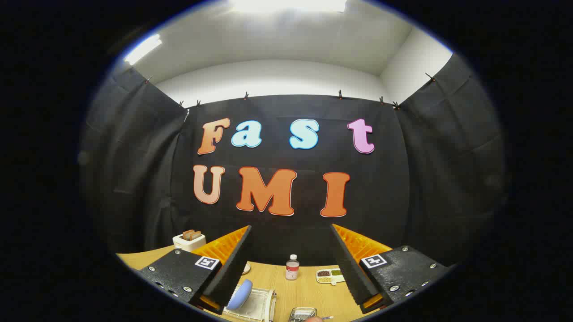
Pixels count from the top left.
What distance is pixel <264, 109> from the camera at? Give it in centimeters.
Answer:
around 99.3 cm
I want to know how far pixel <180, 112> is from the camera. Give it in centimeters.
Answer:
around 104.4 cm
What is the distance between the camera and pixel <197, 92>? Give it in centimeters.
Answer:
around 130.1 cm
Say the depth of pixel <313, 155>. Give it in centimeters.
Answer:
around 83.9 cm
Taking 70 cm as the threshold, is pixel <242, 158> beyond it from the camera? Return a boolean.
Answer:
true
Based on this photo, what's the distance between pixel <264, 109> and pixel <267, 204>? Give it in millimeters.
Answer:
around 759 mm
